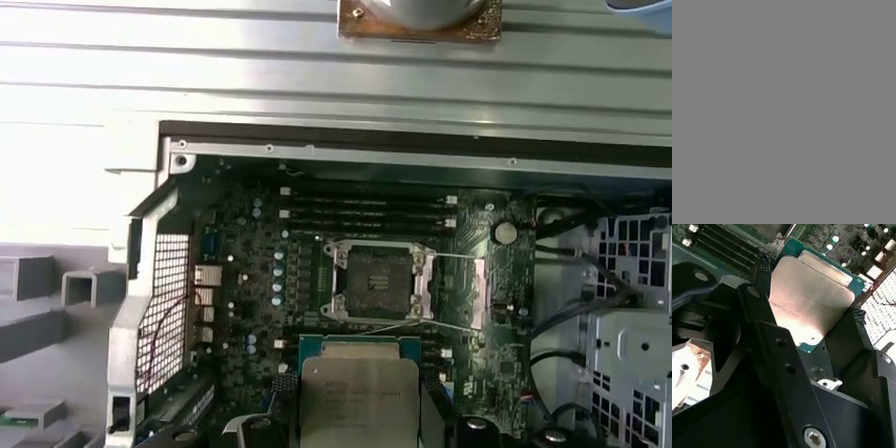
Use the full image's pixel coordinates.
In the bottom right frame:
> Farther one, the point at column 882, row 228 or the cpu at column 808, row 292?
point at column 882, row 228
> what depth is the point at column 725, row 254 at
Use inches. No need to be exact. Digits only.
14
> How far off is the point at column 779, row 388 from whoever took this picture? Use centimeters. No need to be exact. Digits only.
7
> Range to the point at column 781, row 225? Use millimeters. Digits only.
347
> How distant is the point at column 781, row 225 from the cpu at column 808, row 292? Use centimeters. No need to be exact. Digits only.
23
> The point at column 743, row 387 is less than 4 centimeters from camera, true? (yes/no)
no
